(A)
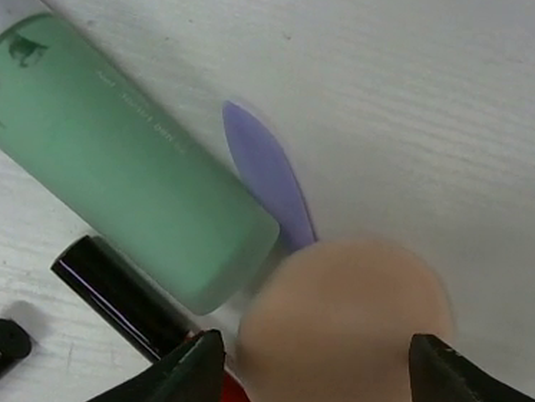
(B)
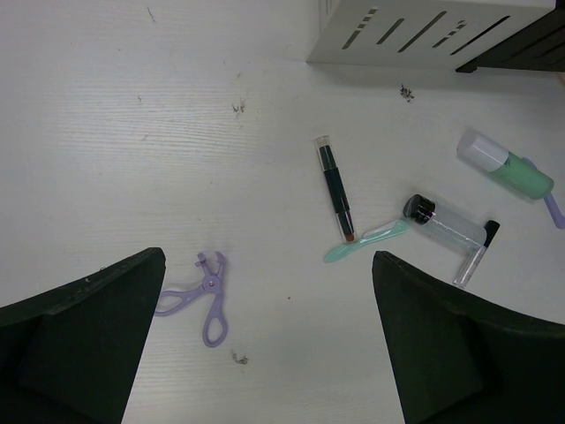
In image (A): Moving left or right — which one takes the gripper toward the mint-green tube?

Left

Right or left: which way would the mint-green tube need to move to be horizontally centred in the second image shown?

Left

